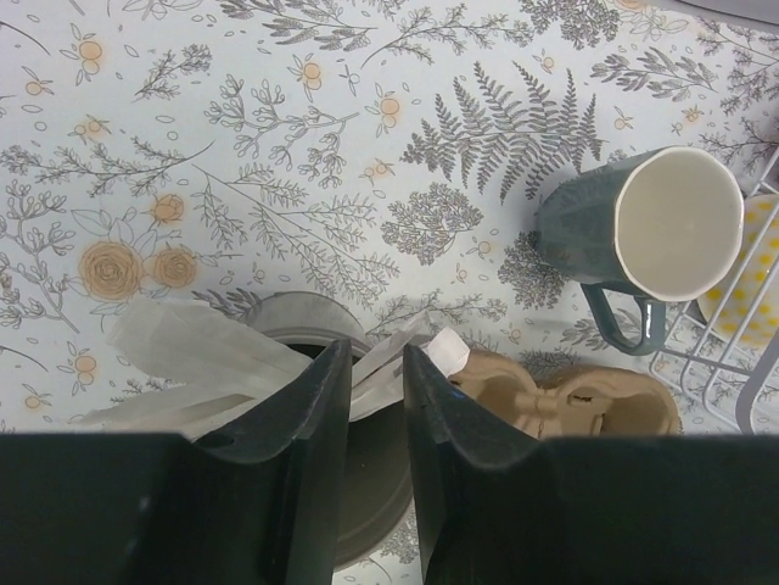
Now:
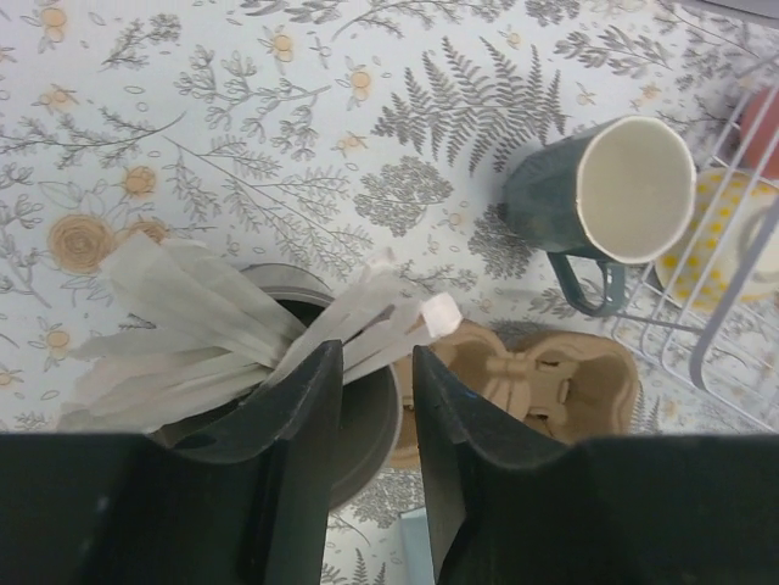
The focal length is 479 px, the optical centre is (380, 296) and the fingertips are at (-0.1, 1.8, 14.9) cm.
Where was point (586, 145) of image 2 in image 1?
[623, 178]
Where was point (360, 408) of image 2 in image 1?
[381, 446]
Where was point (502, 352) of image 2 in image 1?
[531, 388]
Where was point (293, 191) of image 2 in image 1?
[320, 219]
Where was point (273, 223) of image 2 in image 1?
[298, 251]
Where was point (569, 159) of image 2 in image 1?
[605, 189]
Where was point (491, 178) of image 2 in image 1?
[522, 205]
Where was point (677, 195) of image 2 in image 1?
[722, 229]
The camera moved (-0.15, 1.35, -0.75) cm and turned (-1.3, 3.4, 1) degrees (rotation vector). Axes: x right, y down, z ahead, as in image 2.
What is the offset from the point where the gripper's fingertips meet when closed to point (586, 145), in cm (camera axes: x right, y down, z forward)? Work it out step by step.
In image 1: (623, 178)
Lens distortion: small
With the camera's turn undone = (623, 178) rotated by (1.3, -3.4, -1) degrees = (587, 166)
Parallax in y = 166 − 145 = 21 px
Pixels from centre = 166 − 296 = -130 px
Depth = (focal length × move down − pixels from centre × move ahead) / parallax = (479 × 1.35 − (-130) × (-0.75)) / 21 = (646.65 − 97.5) / 21 = 549.15 / 21 = 26.1 cm
Right of the camera = (x − centre x) × depth / focal length = (586 − 380) × 26.1 / 479 = 11.2 cm
Down from the camera = (y − centre y) × depth / focal length = (145 − 296) × 26.1 / 479 = -8.2 cm
From the fingertips = (right, down, depth) − fingertips = (11.2, -8.2, 26.1) − (-0.1, 1.8, 14.9) = (11.3, -10.0, 11.2) cm
Is that point where the fingertips would close? no
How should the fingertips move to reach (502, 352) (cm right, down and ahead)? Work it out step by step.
In image 1: (531, 388)
Lens distortion: small
With the camera's turn undone = (531, 388) rotated by (1.3, -3.4, -1) degrees = (501, 373)
Parallax in y = 373 − 352 = 21 px
Pixels from centre = 373 − 296 = 77 px
Depth = (focal length × move down − pixels from centre × move ahead) / parallax = (479 × 1.35 − 77 × (-0.75)) / 21 = (646.65 − (-57.75)) / 21 = 704.4 / 21 = 33.5 cm
Right of the camera = (x − centre x) × depth / focal length = (502 − 380) × 33.5 / 479 = 8.5 cm
Down from the camera = (y − centre y) × depth / focal length = (352 − 296) × 33.5 / 479 = 3.9 cm
From the fingertips = (right, down, depth) − fingertips = (8.5, 3.9, 33.5) − (-0.1, 1.8, 14.9) = (8.6, 2.1, 18.6) cm
Is that point where the fingertips would close? no
